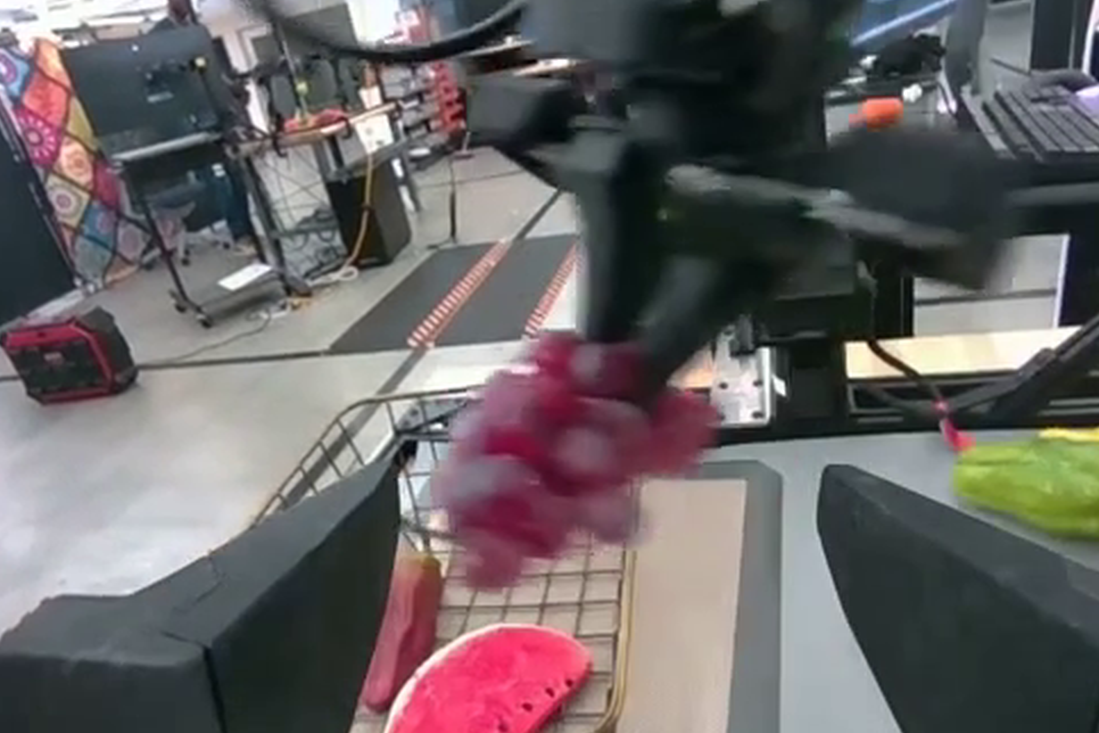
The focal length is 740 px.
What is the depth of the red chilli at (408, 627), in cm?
46.1
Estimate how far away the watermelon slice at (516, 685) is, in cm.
40.1
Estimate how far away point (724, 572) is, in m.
0.473
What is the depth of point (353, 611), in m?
0.088
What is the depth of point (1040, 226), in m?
0.820
